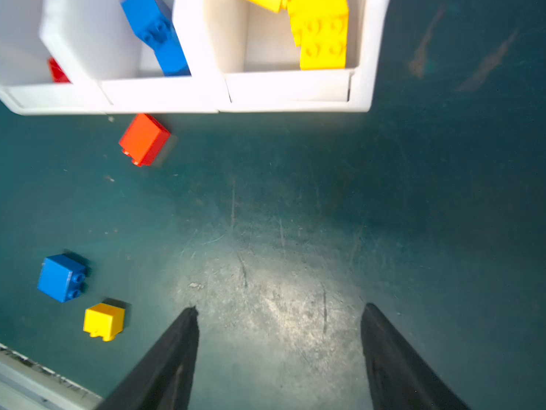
Prompt: In the picture, is moving to the blue brick near x=62, y=275 from the centre a move towards or away from the left edge?
Response: towards

Prompt: Would shoving the blue brick near x=62, y=275 leftward bring it closer to the middle of the picture?
Response: no

